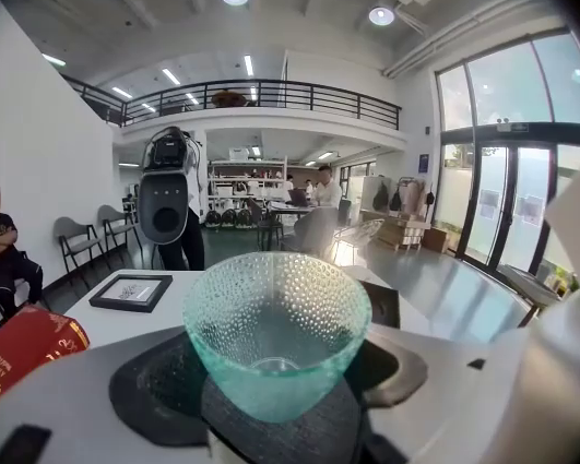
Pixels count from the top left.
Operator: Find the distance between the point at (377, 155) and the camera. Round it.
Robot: 16 ft.
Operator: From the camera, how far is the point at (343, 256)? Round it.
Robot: Estimated at 8 ft.
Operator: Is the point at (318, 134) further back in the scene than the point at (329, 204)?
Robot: Yes.
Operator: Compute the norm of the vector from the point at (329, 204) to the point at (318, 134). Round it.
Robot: It's about 8 ft.
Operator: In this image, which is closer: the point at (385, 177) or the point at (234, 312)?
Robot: The closer one is the point at (234, 312).
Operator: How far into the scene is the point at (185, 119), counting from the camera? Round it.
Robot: That's 10 ft.
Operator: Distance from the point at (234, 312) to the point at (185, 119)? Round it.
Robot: Somewhere around 15 ft.
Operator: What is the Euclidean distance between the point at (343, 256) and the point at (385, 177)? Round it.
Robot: ~11 ft
